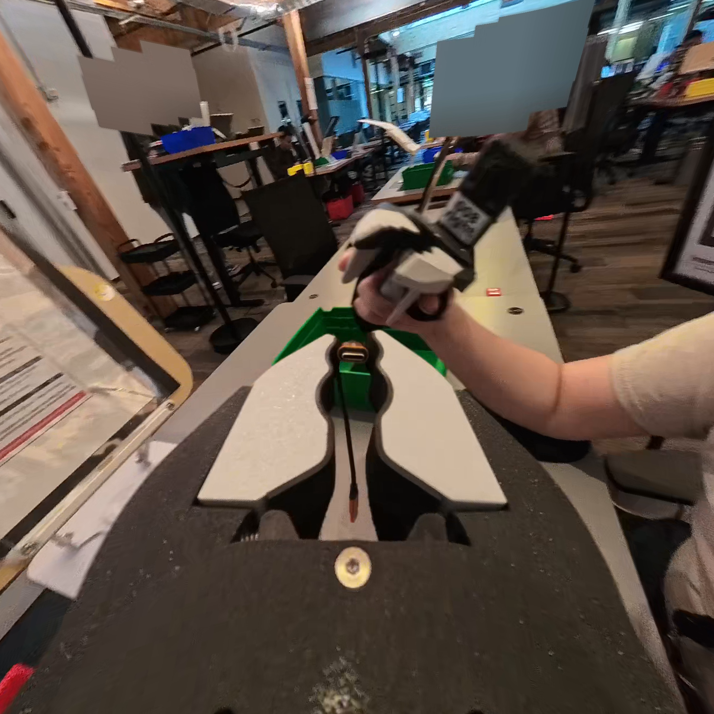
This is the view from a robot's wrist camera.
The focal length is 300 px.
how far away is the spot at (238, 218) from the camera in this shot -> about 119.6 in
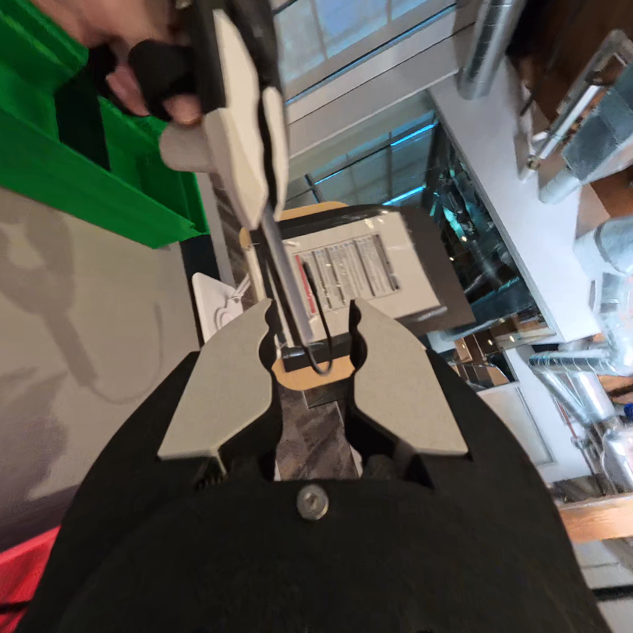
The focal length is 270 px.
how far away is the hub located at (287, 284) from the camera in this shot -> about 6.4 in
